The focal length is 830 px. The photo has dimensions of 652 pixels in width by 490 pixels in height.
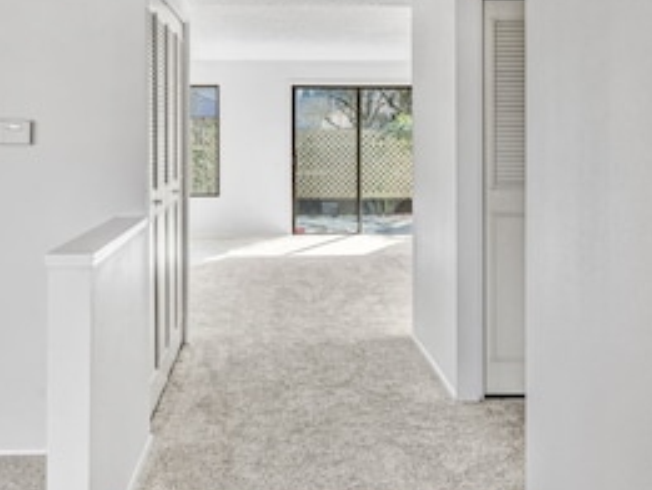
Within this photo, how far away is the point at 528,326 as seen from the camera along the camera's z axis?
9.65 ft

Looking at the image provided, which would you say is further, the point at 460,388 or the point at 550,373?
the point at 460,388

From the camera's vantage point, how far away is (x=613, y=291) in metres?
2.20

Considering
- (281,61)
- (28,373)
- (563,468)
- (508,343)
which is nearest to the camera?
(563,468)

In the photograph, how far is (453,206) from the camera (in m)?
4.15

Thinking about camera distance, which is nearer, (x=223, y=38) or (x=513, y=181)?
(x=513, y=181)

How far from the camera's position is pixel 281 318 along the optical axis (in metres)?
5.85

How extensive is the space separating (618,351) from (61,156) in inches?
90.8

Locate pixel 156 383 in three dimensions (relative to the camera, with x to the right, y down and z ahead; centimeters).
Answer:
(-79, 63, 397)

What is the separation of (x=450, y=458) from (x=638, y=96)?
6.22ft

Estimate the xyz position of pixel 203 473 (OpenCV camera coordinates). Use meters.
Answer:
(-0.46, 0.85, 3.28)

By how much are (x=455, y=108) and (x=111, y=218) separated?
1.73m

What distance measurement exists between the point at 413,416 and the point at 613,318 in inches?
72.3

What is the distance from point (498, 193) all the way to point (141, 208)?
1.72 meters

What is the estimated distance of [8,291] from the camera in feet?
11.5

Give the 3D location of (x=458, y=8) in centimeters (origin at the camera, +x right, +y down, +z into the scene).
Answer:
(64, -115, 397)

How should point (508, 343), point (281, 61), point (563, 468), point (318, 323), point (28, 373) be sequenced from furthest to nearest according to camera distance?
1. point (281, 61)
2. point (318, 323)
3. point (508, 343)
4. point (28, 373)
5. point (563, 468)

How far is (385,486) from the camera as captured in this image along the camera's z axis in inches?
126

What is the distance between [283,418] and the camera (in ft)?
12.7

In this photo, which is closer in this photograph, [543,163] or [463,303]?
[543,163]

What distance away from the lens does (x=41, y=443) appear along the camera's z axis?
11.7 feet

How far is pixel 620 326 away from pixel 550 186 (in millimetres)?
619

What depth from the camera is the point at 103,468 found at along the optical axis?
2.56 m
